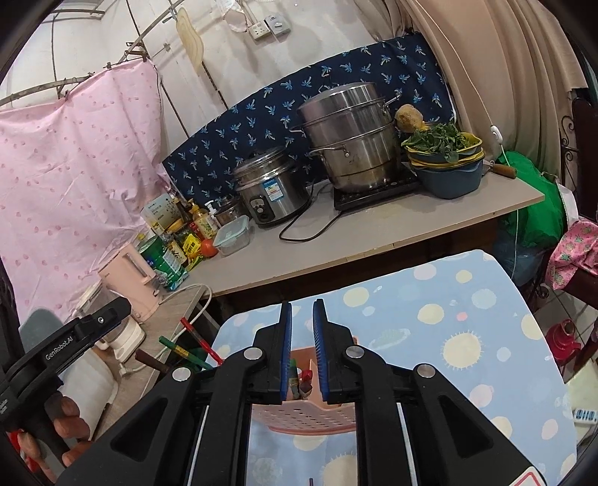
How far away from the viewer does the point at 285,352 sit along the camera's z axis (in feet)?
0.271

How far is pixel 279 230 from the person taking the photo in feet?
2.750

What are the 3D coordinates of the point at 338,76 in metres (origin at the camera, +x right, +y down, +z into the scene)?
(0.155, -0.722, 0.751)

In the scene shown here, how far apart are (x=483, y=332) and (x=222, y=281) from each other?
0.689m

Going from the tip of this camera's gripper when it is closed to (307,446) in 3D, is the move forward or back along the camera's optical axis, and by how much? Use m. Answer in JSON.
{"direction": "forward", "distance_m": 0.116}

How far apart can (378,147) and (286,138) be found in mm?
493

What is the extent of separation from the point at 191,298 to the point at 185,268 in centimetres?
32.7

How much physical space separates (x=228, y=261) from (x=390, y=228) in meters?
0.551

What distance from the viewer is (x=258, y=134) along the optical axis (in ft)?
3.082

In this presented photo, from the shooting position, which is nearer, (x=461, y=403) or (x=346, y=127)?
(x=461, y=403)

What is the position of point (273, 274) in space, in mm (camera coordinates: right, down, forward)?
(-71, 62, 609)

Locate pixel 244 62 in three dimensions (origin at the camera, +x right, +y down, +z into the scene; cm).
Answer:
(-27.3, -91.7, 82.8)

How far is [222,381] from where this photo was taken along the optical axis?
0.201 feet

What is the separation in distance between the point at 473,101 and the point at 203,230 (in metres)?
1.314

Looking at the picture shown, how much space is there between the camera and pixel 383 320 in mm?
381

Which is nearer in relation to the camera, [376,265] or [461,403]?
[461,403]

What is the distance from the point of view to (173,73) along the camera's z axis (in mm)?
847

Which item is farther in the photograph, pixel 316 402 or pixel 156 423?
pixel 316 402

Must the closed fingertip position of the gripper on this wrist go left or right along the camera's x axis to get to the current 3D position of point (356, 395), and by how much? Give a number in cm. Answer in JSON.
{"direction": "right", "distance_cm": 1.7}

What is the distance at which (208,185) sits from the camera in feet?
3.759

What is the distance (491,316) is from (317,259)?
0.417 m

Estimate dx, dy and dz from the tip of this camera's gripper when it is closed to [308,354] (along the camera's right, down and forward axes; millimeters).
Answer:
(8, 79, 113)

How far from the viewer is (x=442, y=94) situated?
625 mm

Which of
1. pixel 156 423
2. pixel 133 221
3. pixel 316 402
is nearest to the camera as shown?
pixel 156 423

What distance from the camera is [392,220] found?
575 millimetres

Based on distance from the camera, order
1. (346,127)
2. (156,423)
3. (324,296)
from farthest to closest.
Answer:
1. (346,127)
2. (324,296)
3. (156,423)

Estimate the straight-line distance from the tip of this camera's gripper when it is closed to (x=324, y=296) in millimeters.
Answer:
387
